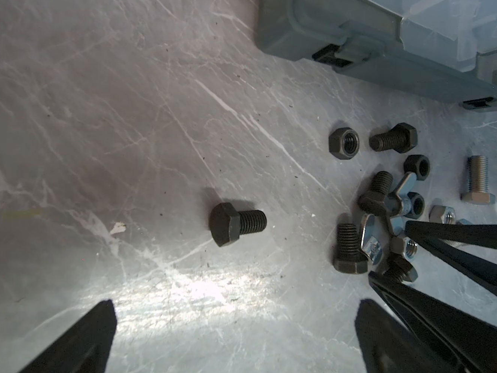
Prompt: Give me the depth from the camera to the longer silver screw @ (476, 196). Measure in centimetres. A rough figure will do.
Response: The longer silver screw @ (476, 196) sits about 27 centimetres away.

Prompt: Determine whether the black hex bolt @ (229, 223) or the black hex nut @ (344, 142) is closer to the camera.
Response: The black hex bolt is closer.

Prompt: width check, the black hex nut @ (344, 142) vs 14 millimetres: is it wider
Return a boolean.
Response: true

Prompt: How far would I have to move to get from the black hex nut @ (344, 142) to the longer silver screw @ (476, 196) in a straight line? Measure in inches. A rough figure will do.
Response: It's about 8 inches.

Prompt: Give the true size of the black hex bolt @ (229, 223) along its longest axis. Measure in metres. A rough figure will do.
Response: It comes to about 0.03 metres.

